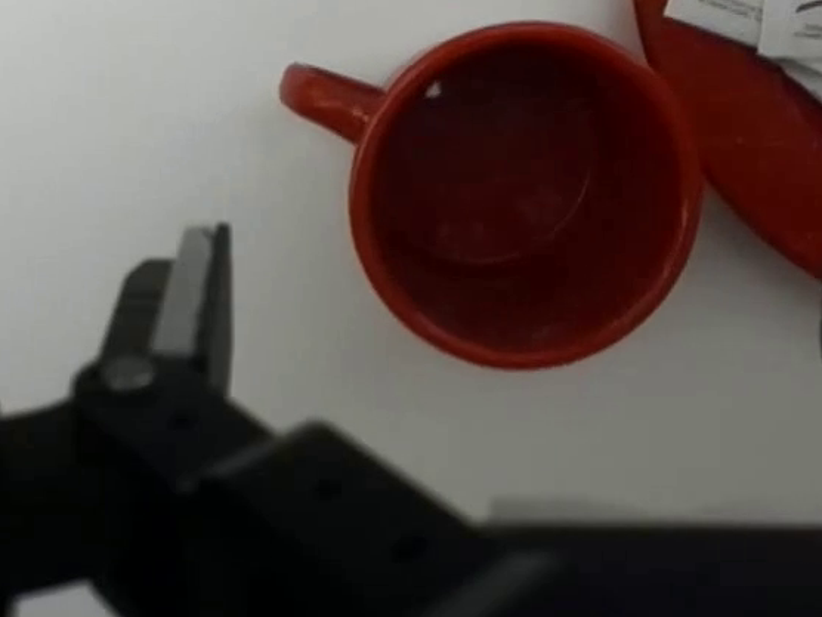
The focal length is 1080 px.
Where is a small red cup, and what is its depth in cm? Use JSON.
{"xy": [525, 172], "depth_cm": 36.0}
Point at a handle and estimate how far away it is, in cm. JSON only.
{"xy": [334, 101], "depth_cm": 30.1}
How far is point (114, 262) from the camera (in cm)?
37.0
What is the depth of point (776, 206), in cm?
34.5
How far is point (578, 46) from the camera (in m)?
0.28
